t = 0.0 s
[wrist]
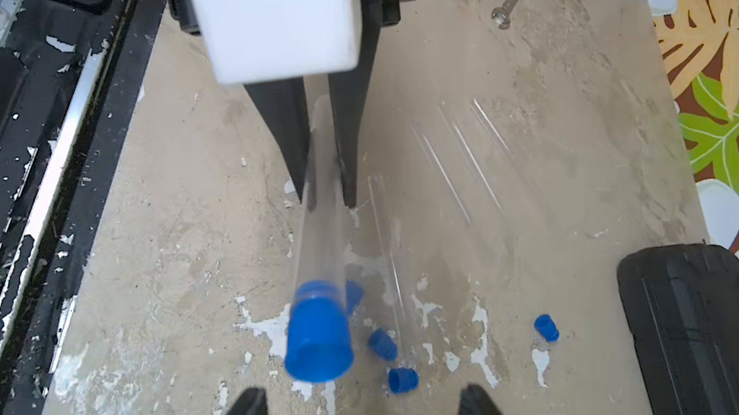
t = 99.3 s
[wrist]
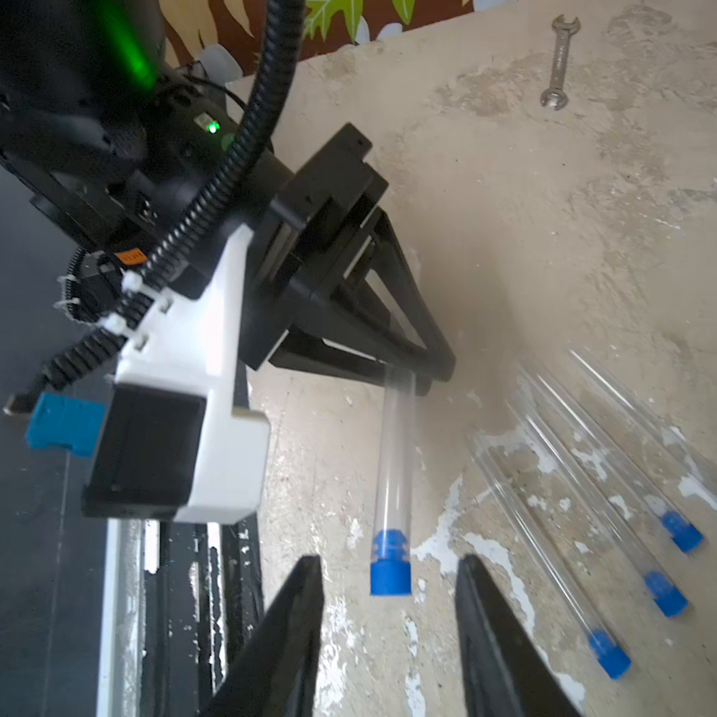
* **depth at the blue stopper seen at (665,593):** 10 inches
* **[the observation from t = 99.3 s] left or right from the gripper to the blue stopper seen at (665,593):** right
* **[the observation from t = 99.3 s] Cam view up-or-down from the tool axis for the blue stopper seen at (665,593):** down
